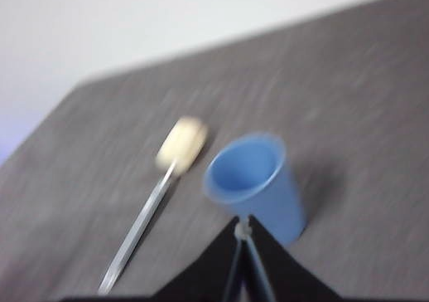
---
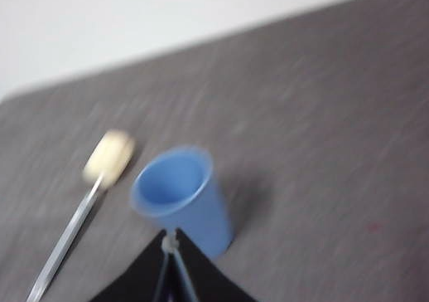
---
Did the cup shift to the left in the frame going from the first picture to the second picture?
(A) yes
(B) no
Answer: (A) yes
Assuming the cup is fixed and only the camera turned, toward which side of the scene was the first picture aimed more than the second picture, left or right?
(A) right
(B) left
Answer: (B) left
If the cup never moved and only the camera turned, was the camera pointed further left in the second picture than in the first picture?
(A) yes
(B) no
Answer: (B) no
